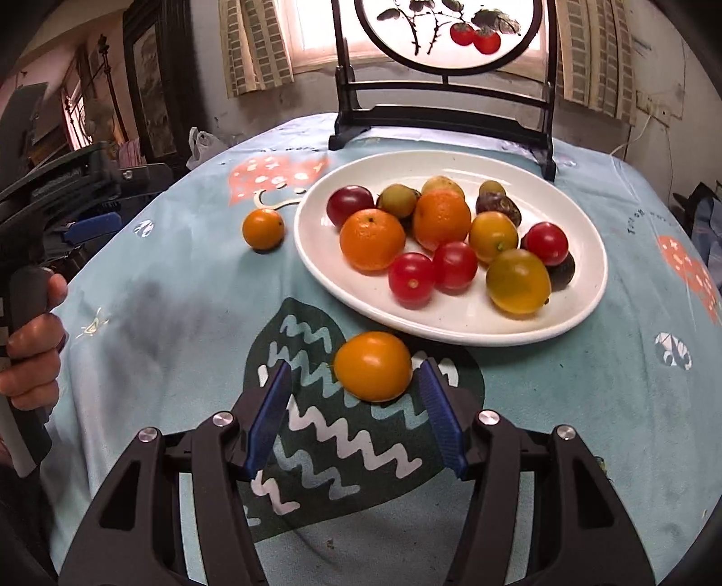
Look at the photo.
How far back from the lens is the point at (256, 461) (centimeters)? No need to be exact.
The distance between the lens and the point at (256, 461) is 7 cm.

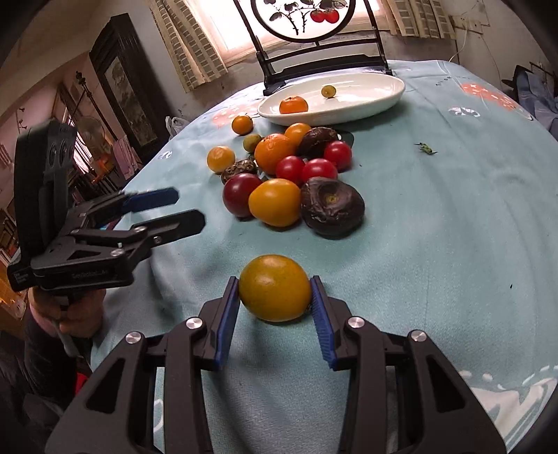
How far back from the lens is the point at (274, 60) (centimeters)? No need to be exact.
The distance between the lens and the point at (274, 60) is 49 cm.

